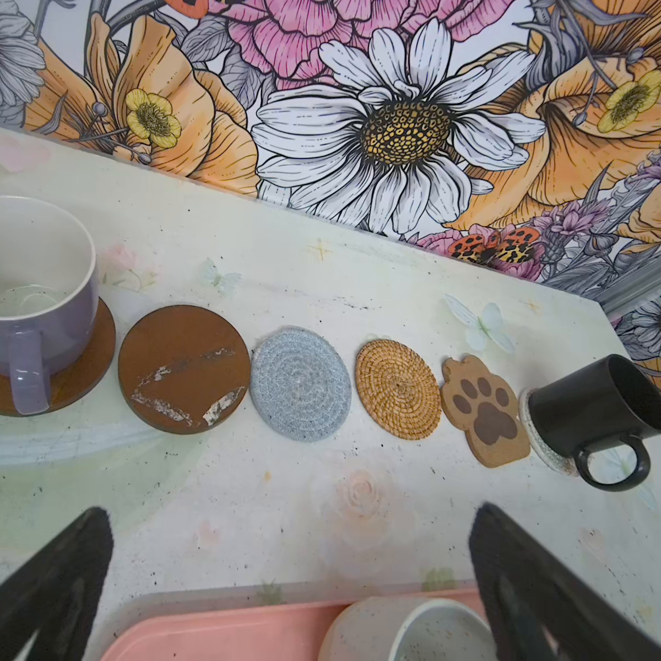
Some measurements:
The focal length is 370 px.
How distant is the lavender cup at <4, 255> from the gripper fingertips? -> Looks like 0.275 m.
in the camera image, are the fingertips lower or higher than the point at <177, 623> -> The fingertips are higher in the camera image.
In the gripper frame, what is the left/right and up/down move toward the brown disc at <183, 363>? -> It's 0.089 m left and 0.084 m down.
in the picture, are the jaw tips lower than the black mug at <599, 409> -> Yes.
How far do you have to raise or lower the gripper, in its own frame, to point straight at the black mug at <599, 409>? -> Move the gripper 0.164 m down.
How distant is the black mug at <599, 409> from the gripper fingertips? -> Looks like 0.434 m.
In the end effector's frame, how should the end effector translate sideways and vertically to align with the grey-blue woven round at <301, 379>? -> Go 0.011 m right and 0.120 m down.
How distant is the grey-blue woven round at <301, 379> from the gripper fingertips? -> Looks like 0.261 m.
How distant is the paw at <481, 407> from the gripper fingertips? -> Looks like 0.400 m.
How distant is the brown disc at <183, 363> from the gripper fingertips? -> Looks like 0.238 m.
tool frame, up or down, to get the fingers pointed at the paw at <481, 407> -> It's down in the gripper's frame.
